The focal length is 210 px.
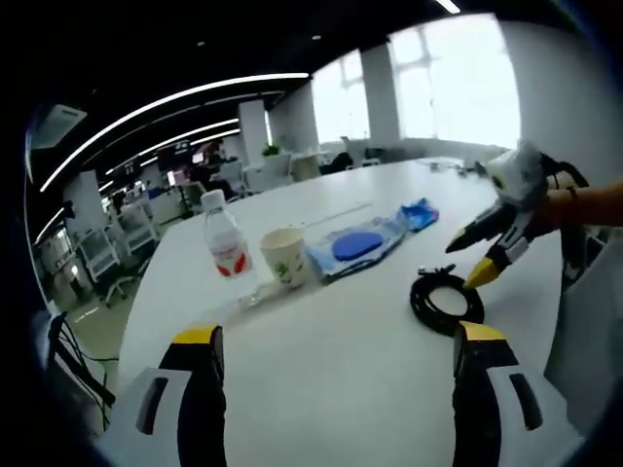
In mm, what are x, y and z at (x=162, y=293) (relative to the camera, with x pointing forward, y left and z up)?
(333, 380, -120)

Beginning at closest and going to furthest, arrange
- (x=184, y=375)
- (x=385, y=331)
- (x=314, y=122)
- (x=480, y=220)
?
1. (x=184, y=375)
2. (x=385, y=331)
3. (x=480, y=220)
4. (x=314, y=122)

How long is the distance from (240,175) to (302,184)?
2.11 metres

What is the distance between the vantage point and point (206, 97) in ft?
10.97

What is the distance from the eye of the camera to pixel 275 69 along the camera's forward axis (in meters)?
3.19

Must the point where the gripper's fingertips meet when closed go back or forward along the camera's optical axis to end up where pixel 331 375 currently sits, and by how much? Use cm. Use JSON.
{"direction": "forward", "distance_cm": 6.0}

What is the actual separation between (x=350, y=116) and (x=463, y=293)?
3778 mm

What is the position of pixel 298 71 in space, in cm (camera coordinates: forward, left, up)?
(344.6, 75.6, 376.3)

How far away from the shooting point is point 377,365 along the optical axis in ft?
0.62

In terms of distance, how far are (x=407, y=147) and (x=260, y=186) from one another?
2132mm

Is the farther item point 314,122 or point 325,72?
point 314,122

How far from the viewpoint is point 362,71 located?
2.56 metres

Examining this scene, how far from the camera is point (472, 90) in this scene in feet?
4.77

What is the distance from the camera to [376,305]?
0.27 metres

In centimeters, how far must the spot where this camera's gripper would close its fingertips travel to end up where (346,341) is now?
12.3

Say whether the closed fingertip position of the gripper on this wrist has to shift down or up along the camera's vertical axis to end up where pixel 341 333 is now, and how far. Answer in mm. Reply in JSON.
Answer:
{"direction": "down", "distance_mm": 65}

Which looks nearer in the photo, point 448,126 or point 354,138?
point 448,126

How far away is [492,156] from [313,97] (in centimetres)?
405.2

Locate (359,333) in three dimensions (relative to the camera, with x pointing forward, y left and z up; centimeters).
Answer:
(23.1, -3.4, -11.4)

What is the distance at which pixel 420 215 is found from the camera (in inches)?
19.02

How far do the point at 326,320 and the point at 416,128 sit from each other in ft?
9.45

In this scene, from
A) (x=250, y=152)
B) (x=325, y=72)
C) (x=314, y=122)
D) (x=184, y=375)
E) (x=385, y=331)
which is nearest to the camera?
(x=184, y=375)

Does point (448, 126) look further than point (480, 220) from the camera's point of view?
Yes

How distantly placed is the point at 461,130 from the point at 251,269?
2.62m

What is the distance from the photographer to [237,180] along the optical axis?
2.63m

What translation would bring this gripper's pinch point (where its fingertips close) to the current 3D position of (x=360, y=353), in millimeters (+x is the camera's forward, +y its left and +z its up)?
(81, -35, -77)

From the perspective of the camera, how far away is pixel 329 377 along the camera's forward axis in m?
0.18
